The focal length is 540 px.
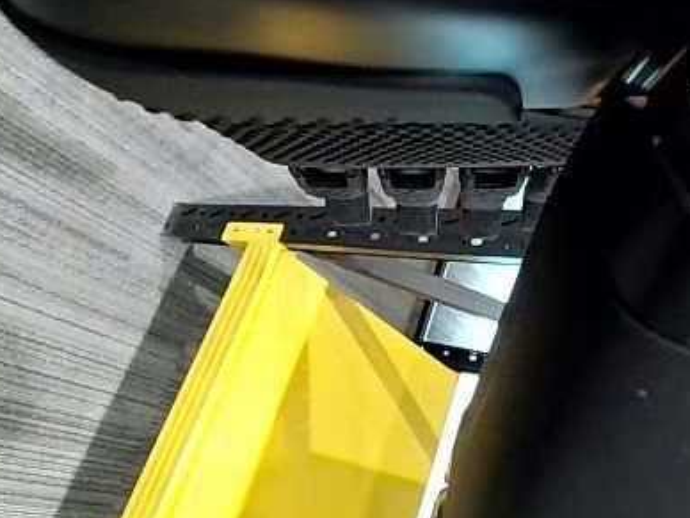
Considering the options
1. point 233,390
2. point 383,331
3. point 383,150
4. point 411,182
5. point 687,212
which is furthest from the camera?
point 383,331

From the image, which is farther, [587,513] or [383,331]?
[383,331]

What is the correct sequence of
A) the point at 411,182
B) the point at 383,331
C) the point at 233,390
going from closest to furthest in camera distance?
the point at 411,182 < the point at 233,390 < the point at 383,331

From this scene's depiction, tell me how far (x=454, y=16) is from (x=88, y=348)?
73.1 centimetres

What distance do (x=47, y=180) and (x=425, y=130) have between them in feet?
2.145

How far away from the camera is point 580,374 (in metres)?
0.053

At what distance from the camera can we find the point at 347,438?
632 mm

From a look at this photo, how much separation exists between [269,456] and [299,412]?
5.1cm

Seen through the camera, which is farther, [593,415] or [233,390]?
[233,390]

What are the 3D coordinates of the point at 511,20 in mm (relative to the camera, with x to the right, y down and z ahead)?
(15, -22, 49)

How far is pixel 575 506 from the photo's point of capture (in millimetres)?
58

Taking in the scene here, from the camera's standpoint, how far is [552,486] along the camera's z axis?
5.8cm

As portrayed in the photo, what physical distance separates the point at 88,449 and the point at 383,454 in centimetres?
35.1

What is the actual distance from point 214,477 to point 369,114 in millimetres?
497

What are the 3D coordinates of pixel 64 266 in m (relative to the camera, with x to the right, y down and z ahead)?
(-0.302, 0.009, 0.674)

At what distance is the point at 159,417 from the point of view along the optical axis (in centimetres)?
77.9

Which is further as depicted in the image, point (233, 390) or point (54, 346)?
point (54, 346)

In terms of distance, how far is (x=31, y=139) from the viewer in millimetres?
635

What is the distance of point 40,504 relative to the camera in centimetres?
68.6

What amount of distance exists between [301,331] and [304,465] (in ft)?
0.470

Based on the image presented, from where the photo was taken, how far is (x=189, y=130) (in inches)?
29.86

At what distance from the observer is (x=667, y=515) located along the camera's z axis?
2.12 inches

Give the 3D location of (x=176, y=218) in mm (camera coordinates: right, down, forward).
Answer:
(-204, -50, 734)
